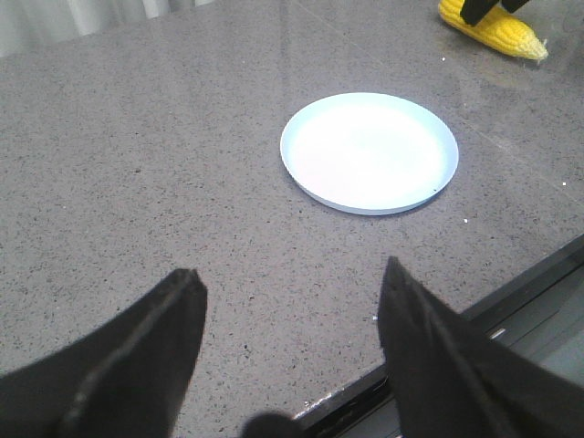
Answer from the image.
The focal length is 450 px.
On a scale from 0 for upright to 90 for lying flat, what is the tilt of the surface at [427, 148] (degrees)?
81
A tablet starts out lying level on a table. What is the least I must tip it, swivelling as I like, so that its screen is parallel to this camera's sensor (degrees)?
40
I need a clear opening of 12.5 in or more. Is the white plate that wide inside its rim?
no
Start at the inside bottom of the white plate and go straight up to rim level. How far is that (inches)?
0.6
